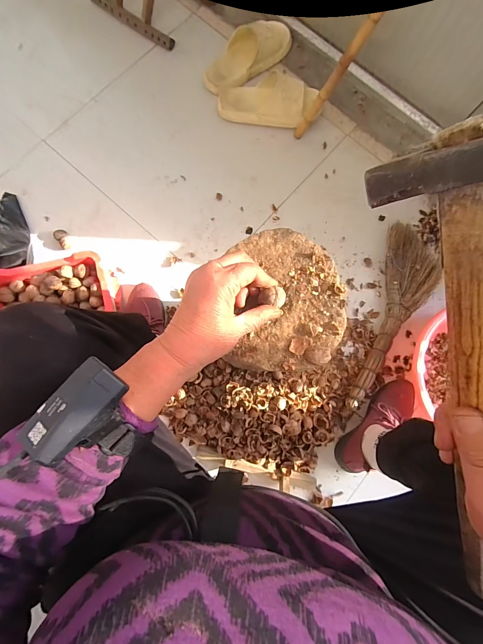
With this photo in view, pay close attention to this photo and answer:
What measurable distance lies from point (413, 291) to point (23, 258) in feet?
3.163

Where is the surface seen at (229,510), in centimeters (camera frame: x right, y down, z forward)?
(-1.1, 17.9, 28.3)

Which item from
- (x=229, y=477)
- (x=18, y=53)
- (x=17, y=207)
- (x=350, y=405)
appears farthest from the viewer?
(x=18, y=53)

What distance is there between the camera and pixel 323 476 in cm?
71.2

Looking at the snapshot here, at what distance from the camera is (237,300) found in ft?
1.000

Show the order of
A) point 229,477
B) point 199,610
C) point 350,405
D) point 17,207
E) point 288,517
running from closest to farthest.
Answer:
1. point 199,610
2. point 288,517
3. point 229,477
4. point 350,405
5. point 17,207

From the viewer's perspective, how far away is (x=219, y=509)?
284mm

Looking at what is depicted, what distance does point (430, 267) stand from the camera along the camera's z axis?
774 millimetres

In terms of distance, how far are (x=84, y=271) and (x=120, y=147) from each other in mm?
388

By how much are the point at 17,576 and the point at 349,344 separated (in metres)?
0.711

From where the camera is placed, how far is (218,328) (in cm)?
25.9

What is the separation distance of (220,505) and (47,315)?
0.247 meters

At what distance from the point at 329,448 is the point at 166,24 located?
4.220 ft

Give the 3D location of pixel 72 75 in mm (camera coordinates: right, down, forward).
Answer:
(-476, -695, 840)

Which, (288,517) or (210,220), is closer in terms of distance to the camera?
(288,517)

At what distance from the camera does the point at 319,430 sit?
69.5 cm

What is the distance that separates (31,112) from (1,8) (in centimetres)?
37.3

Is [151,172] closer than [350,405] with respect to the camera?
No

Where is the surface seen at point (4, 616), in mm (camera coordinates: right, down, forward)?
(-142, 177, 179)

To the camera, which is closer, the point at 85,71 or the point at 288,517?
the point at 288,517

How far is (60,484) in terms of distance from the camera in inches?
8.63

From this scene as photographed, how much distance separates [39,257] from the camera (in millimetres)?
756

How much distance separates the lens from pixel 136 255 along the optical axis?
0.766 meters
